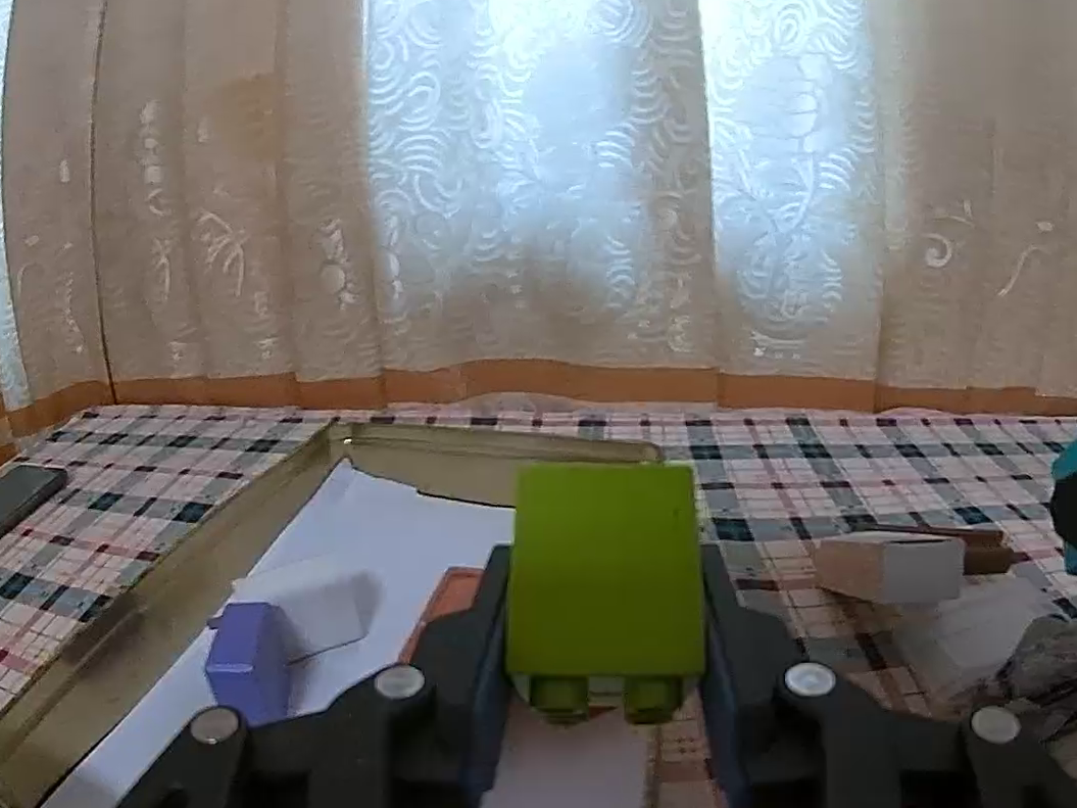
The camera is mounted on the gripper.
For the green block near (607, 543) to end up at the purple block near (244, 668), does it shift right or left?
left
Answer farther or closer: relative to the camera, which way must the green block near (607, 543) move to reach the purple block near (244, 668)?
farther
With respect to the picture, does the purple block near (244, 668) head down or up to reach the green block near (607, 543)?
up
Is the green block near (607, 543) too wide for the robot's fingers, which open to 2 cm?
yes
